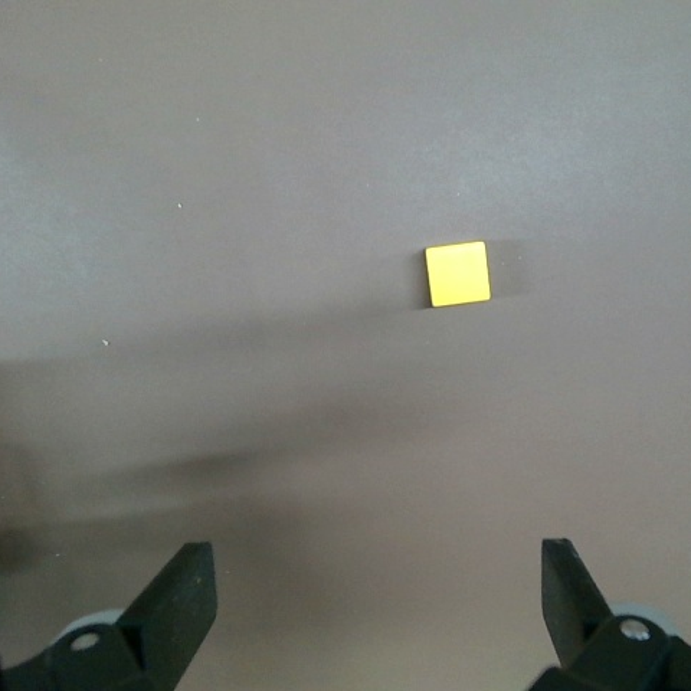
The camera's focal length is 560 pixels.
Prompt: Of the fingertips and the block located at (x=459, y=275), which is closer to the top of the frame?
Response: the block located at (x=459, y=275)

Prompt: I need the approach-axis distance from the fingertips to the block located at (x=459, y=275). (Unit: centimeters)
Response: 35.1

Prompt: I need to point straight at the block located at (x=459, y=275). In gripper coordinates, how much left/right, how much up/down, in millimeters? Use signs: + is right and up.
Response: 54, 85

